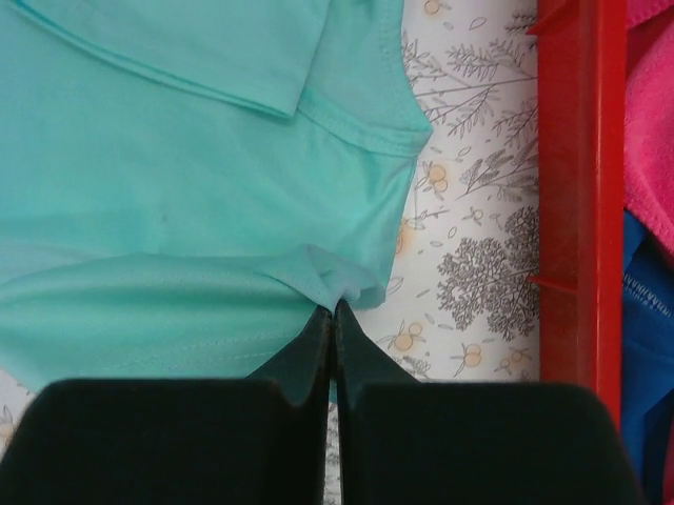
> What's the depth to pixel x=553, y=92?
Depth: 9.1 inches.
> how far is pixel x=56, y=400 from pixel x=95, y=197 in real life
About 9.2 inches.
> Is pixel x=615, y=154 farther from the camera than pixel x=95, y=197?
no
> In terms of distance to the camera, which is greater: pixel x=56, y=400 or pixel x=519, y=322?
Pixel x=519, y=322 is the farther one.
